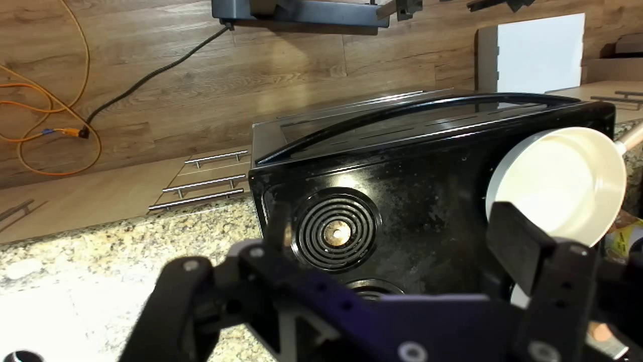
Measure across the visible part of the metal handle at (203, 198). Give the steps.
Actual size: about 19.1 cm
Endpoints: (149, 209), (243, 190)
Apparent size = sqrt((243 - 149)^2 + (209 - 190)^2) = 96 px
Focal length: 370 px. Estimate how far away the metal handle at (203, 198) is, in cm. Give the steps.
Depth = focal length * actual size / apparent size = 370 * 19.1 / 96 = 73.6 cm
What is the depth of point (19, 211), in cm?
94.2
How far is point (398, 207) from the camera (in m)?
0.745
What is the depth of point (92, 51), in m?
1.320
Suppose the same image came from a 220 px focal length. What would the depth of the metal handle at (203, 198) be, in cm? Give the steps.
Depth = focal length * actual size / apparent size = 220 * 19.1 / 96 = 43.8 cm
